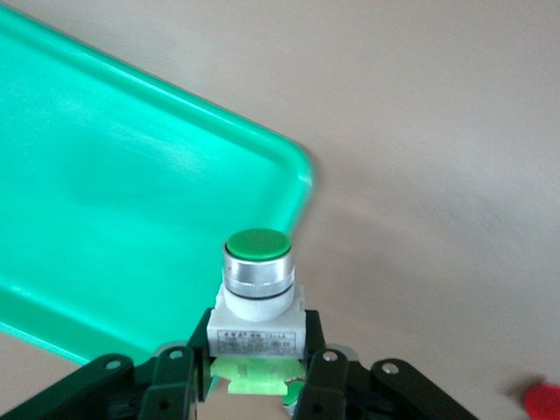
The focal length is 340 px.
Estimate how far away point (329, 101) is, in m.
0.249
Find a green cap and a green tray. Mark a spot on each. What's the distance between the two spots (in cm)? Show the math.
Green cap: pixel (257, 245), depth ~ 12.6 cm
Green tray: pixel (129, 177), depth ~ 27.2 cm
Gap across the image ~ 12.2 cm
Depth gap = 27.2 - 12.6 = 14.6 cm
Total distance = sqrt(gap across the image**2 + depth gap**2) = sqrt(12.2**2 + 14.6**2) = 19.0 cm
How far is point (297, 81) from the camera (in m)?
0.246
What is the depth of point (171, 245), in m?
0.286
